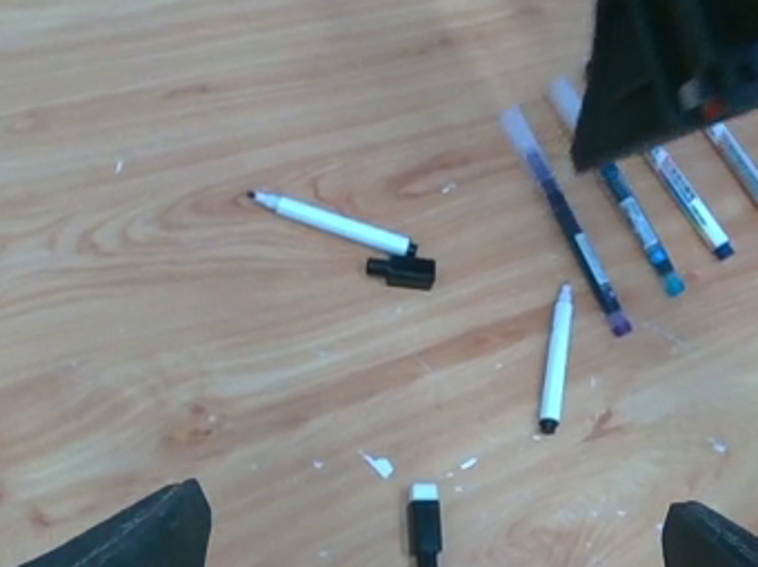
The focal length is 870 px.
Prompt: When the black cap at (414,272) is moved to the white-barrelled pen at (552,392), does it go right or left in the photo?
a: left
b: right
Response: b

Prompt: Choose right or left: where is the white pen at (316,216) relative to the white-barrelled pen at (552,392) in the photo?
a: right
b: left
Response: b

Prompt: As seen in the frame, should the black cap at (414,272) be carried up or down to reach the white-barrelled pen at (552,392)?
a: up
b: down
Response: b

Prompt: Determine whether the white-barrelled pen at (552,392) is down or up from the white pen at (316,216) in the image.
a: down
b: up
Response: a

